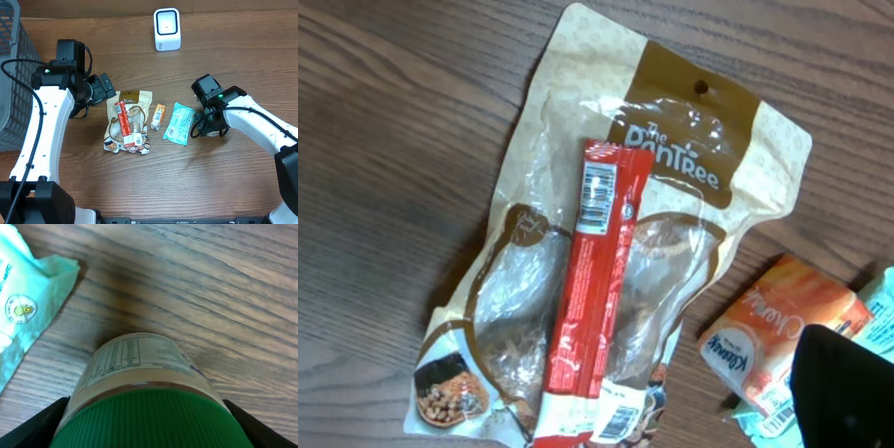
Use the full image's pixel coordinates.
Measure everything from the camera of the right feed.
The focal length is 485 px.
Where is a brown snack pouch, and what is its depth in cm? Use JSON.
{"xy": [649, 210], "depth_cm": 23.3}
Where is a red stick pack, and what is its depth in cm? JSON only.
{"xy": [596, 283], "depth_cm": 22.9}
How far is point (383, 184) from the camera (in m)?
0.242
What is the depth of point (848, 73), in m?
0.263
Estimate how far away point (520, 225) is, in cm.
24.3
